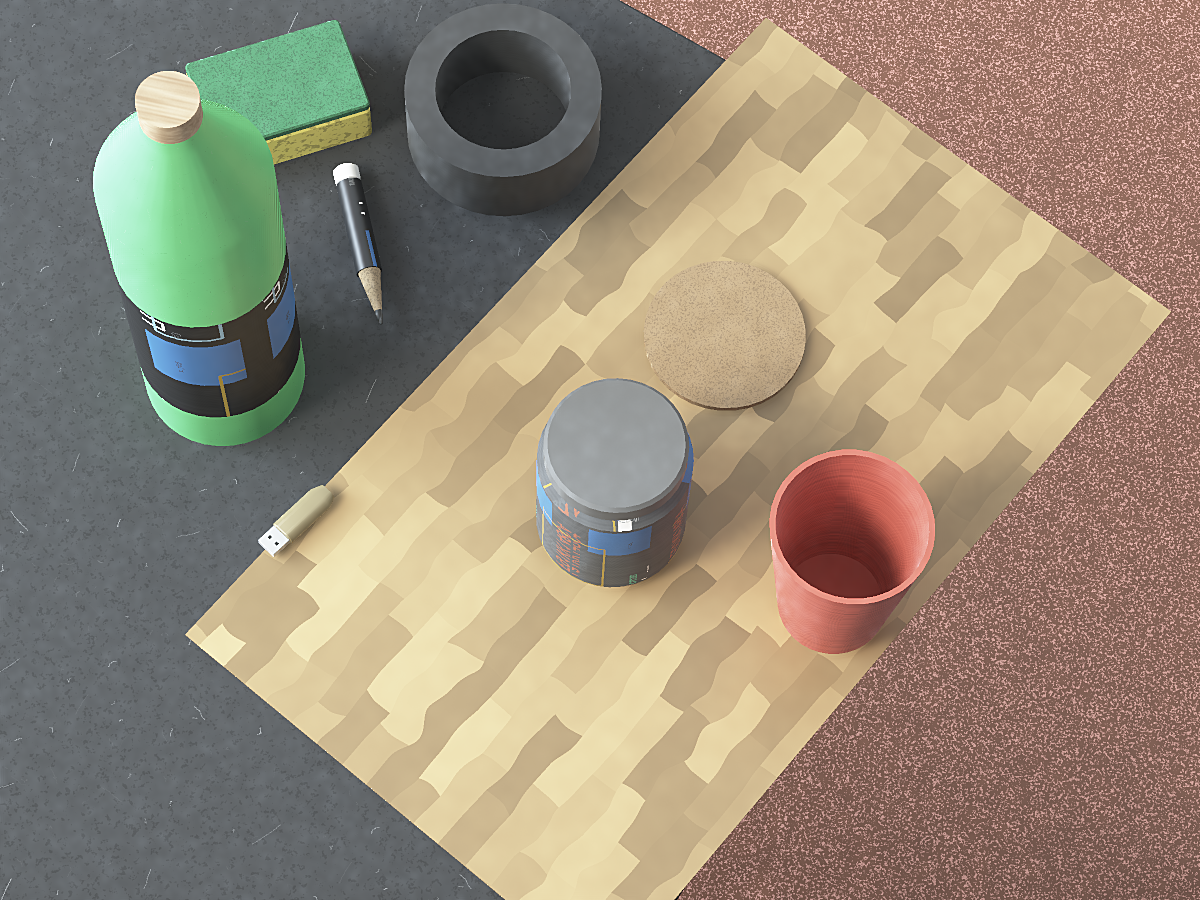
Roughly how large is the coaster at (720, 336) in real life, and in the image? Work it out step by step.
Real size ~ 9.0 cm
Endpoints: (644, 336), (805, 336)
Size in pixels = 805 - 644 = 161 px
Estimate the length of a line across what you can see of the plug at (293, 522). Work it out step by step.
Real size ~ 4.6 cm
Endpoints: (265, 549), (328, 491)
Size in pixels = sqrt((328 - 265)**2 + (549 - 491)**2) = 86 px
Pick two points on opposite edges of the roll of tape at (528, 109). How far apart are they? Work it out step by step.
Real size ~ 10.8 cm
Endpoints: (406, 109), (600, 109)
Size in pixels = 600 - 406 = 194 px
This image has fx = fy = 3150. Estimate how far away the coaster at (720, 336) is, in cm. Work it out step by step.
Distance from the camera = focal length * real size / size in pixels = 3150 * 9.0 / 161 = 176.1 cm
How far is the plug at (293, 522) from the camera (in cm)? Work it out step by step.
Distance from the camera = focal length * real size / size in pixels = 3150 * 4.6 / 86 = 168.5 cm
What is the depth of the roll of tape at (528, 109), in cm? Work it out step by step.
Distance from the camera = focal length * real size / size in pixels = 3150 * 10.8 / 194 = 175.4 cm
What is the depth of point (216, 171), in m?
1.491
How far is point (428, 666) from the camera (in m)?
1.681
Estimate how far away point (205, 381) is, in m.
1.647
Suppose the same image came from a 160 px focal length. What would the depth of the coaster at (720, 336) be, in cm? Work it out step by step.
Distance from the camera = focal length * real size / size in pixels = 160 * 9.0 / 161 = 8.9 cm
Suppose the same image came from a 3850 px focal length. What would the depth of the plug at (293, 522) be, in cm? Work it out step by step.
Distance from the camera = focal length * real size / size in pixels = 3850 * 4.6 / 86 = 205.9 cm
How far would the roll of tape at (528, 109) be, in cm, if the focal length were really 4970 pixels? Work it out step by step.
Distance from the camera = focal length * real size / size in pixels = 4970 * 10.8 / 194 = 276.7 cm
